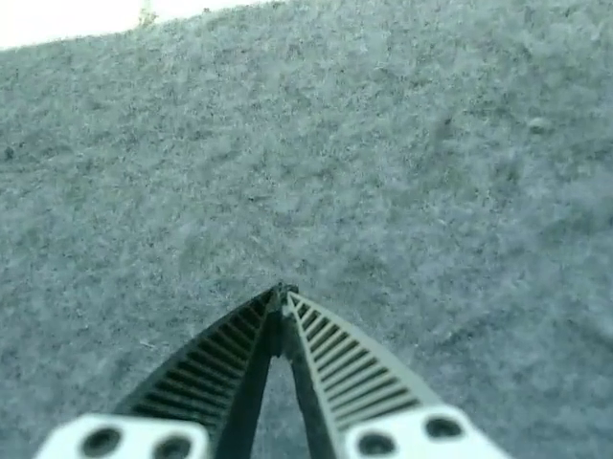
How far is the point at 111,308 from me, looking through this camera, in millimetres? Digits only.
172
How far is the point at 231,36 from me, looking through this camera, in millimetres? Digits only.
206
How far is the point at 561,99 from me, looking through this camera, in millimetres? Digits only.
170
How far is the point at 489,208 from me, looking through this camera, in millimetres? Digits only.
161
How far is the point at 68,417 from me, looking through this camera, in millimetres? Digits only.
161
